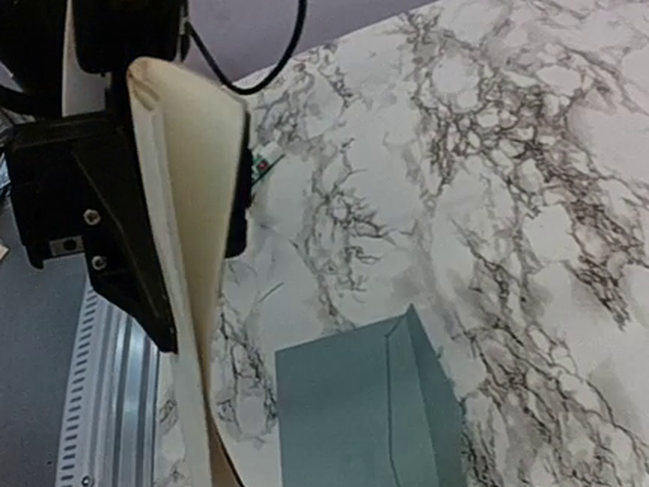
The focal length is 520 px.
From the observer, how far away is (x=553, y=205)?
40.1 cm

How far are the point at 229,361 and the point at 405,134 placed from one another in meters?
0.283

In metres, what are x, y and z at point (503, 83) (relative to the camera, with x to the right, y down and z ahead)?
(0.191, -0.173, 0.519)

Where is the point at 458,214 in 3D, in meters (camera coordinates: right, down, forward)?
(0.114, -0.025, 0.435)

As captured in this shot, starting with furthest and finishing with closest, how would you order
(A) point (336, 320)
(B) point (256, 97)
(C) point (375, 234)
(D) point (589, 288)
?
(B) point (256, 97), (C) point (375, 234), (A) point (336, 320), (D) point (589, 288)

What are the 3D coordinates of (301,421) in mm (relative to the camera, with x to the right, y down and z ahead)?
(-17, 131, 370)

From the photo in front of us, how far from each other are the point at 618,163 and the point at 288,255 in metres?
0.310

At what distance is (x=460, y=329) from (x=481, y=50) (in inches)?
14.42

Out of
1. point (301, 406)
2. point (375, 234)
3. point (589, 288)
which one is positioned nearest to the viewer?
point (589, 288)

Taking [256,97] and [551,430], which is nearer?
[551,430]

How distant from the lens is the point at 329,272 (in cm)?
45.0

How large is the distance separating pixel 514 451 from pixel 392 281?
17.0 centimetres

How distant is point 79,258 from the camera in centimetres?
63.4

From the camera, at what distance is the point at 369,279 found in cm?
42.9

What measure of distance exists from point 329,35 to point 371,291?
0.499m

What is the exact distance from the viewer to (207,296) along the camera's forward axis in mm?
110

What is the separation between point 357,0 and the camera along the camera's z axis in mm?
729

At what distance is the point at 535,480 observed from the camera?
281 mm

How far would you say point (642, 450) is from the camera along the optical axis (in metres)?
0.263

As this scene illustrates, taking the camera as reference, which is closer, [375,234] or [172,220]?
[172,220]

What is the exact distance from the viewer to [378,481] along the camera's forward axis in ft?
1.051

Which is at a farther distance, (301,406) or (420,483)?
(301,406)

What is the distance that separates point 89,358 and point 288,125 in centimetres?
35.1
